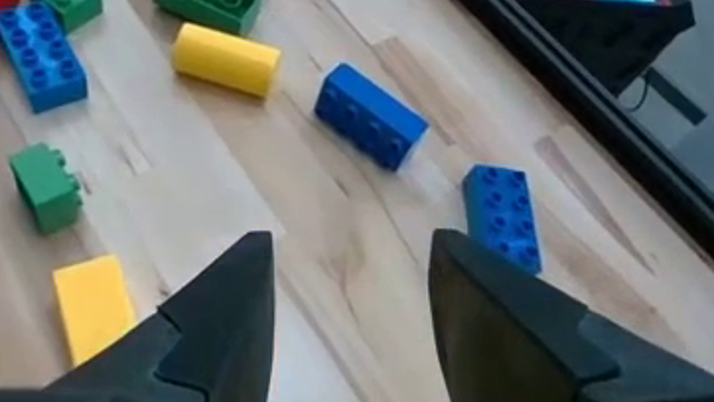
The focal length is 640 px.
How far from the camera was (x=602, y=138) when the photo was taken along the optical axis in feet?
1.48

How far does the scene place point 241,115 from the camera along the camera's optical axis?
0.38 meters

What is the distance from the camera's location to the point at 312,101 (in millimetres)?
401

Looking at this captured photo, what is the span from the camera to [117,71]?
0.37 meters

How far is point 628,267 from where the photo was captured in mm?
405

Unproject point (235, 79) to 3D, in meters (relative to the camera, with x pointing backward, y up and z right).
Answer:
(-0.374, 0.073, -0.073)

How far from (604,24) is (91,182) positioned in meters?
1.34

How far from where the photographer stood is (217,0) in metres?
0.40

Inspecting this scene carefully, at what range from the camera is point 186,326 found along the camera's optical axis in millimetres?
71

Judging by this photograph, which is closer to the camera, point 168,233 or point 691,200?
point 168,233

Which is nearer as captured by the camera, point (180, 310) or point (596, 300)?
point (180, 310)

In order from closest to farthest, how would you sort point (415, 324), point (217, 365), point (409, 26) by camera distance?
point (217, 365)
point (415, 324)
point (409, 26)

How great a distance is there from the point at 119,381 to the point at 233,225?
0.29 m

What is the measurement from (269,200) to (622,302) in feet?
0.69

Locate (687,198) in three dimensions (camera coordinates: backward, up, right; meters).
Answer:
(-0.429, 0.003, 0.206)

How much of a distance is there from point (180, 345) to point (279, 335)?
0.26m

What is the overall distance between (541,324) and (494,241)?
293 mm

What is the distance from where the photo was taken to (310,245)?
0.35 metres

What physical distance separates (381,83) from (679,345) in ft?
0.76

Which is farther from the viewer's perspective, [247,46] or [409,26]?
[409,26]

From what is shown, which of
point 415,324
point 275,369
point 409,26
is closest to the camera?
point 275,369

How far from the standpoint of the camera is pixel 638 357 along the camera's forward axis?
6.9 cm

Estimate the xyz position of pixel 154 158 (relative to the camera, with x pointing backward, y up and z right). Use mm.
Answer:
(-349, 24, -114)
